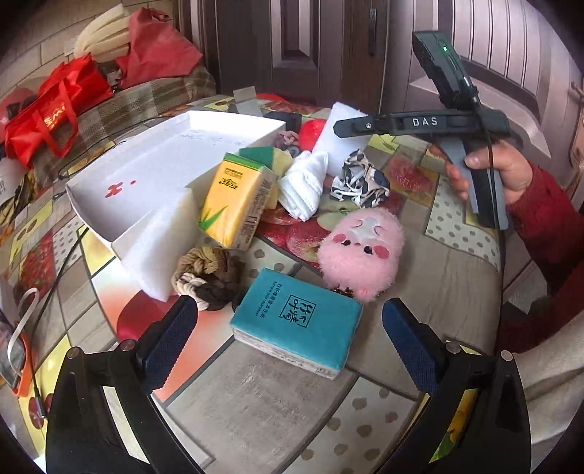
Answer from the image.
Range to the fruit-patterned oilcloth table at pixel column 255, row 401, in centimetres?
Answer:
11.2 cm
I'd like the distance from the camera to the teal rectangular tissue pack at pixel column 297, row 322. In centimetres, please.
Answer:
12.7 cm
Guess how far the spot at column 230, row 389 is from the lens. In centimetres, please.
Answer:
11.7 cm
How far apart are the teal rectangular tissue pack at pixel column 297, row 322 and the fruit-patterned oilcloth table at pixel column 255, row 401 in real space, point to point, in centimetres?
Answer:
5.9 cm
